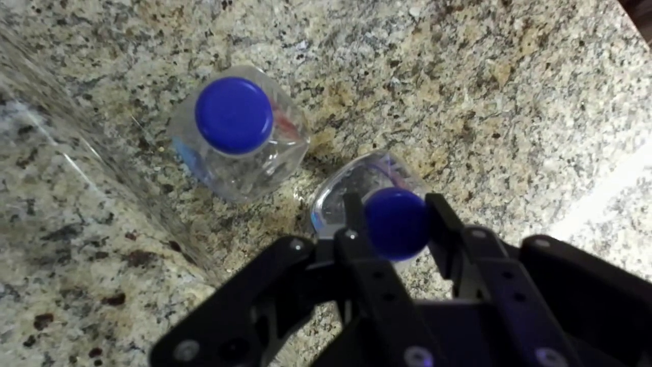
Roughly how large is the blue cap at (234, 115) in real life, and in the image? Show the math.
Actual span ≈ 2.9 cm
Opposite edges: (196, 125), (271, 106)
Apparent span = √((271 - 196)² + (125 - 106)²) = 77 px
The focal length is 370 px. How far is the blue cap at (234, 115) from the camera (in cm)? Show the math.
Depth = focal length × actual span / apparent span = 370 × 2.9 / 77 = 13.9 cm
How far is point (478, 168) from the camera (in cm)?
35.7
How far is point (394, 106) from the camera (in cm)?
34.3
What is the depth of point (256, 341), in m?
0.09
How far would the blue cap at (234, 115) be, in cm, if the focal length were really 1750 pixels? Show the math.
Depth = focal length × actual span / apparent span = 1750 × 2.9 / 77 = 65.9 cm
